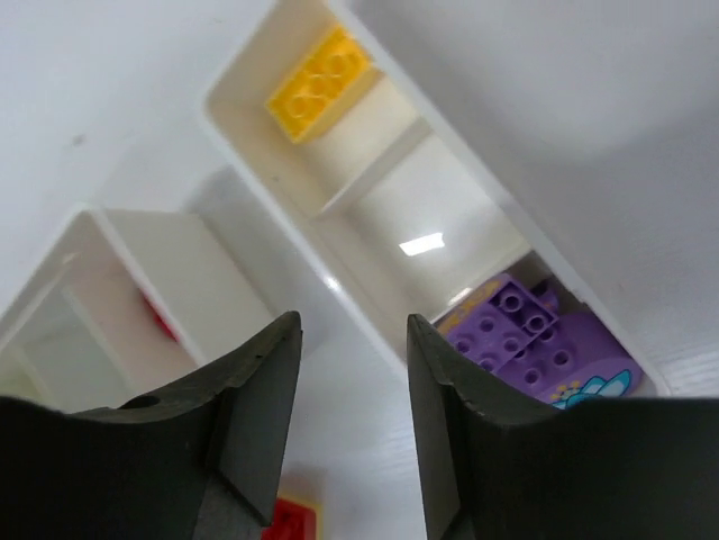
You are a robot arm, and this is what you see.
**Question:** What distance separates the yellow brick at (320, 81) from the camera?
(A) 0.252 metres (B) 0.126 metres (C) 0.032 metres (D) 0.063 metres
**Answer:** A

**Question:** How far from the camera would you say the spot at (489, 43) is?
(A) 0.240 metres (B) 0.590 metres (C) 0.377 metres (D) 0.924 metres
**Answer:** A

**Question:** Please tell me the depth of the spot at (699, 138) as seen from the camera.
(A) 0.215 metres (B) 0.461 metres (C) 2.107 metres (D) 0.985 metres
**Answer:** A

